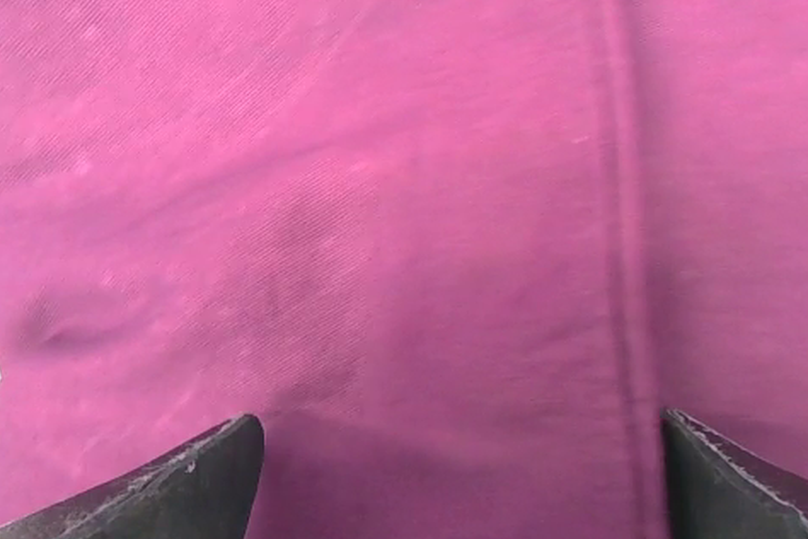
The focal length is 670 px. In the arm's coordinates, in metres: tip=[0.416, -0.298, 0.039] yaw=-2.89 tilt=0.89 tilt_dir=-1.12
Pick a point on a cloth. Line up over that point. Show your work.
Cloth: pixel (445, 188)
Where the gripper would land: (456, 424)
Error right in the image ≈ 0.000 m
Error up in the image ≈ 0.052 m
Image right, in the arm's axes = (cos(yaw), sin(yaw)) = (cos(-2.89), sin(-2.89)) = (-0.969, -0.249)
Image up, in the arm's axes = (-sin(yaw), cos(yaw)) = (0.249, -0.969)
Move = error right · image right + error up · image up = 0.000 · (-0.969, -0.249) + 0.052 · (0.249, -0.969) = (0.013, -0.050) m
New position = tip + move = (0.416, -0.298) + (0.013, -0.050) = (0.429, -0.348) m
Distance to move = √(0.013² + (-0.050)²) = 0.052 m
Lined up already (within 0.02 m)? 0.052 ≥ 0.02, so no
